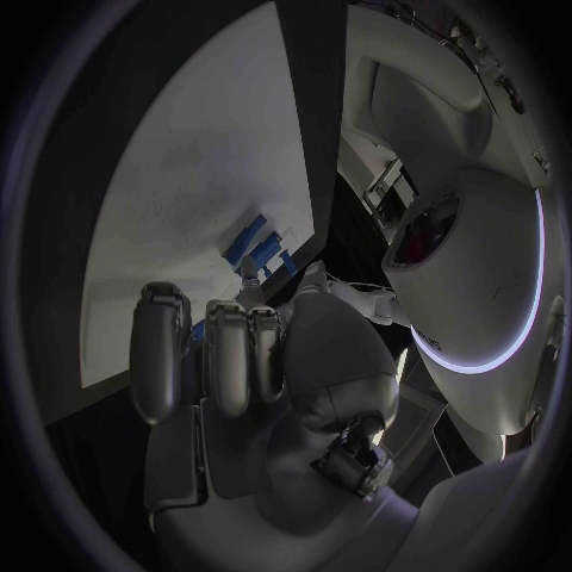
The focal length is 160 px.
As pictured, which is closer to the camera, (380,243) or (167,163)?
(167,163)

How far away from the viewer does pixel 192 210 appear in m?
0.111

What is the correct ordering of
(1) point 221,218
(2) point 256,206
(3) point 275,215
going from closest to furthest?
1. (1) point 221,218
2. (2) point 256,206
3. (3) point 275,215

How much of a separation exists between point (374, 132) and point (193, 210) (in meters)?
0.365

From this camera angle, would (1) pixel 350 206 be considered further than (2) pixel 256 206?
Yes

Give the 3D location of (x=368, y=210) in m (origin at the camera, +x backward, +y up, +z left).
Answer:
(-1.341, 0.571, -0.828)

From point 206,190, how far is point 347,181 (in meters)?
1.564

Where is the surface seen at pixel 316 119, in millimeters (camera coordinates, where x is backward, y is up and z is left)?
(-119, 125, -33)

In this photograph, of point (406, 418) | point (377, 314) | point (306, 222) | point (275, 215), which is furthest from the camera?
point (406, 418)

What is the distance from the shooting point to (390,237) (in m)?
1.269

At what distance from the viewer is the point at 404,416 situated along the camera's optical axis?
1874 millimetres

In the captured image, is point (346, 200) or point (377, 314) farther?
point (346, 200)

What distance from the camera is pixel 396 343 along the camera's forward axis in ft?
4.418

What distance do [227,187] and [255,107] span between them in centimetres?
5.6

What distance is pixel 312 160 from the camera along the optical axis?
6.62 inches

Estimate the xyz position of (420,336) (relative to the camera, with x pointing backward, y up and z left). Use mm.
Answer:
(-210, -70, -237)

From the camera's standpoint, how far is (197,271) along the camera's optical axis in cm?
17.5

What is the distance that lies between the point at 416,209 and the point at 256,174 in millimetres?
293

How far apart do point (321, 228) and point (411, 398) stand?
3.129 meters

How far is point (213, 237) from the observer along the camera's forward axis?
15.6cm

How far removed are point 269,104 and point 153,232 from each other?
11.1cm

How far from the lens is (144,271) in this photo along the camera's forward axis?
0.361 ft

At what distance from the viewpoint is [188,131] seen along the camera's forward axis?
6.4 centimetres
